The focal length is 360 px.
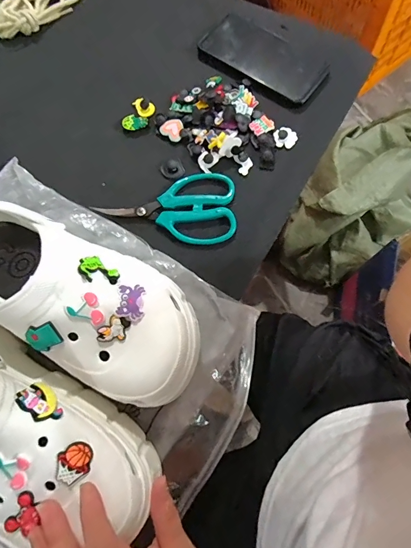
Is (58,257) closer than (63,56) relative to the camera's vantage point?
Yes

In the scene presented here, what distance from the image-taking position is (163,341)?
289 mm

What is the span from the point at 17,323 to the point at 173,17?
463mm

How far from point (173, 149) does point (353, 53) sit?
0.863 ft

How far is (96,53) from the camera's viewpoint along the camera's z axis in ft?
1.645

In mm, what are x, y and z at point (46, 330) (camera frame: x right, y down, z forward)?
(-119, 41, 281)

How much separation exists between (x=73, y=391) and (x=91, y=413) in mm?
27

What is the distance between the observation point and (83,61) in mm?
501

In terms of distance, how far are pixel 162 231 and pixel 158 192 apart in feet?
0.166

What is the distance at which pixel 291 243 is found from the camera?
103.5 cm

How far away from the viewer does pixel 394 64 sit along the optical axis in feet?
4.118

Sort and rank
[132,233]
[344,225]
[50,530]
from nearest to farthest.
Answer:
[50,530]
[132,233]
[344,225]

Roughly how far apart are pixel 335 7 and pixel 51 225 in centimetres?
132.4

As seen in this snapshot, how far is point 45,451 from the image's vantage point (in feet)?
0.871

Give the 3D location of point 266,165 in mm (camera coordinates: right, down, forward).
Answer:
(70, -125, 397)

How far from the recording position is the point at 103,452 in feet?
0.902

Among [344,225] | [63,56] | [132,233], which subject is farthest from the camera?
[344,225]

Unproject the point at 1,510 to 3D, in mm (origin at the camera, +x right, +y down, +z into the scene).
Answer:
(-140, 162, 272)

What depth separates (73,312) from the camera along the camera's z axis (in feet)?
0.920

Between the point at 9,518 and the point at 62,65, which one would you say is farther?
the point at 62,65

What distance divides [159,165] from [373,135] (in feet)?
2.706

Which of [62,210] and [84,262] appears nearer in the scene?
[84,262]

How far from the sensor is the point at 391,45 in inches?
45.31
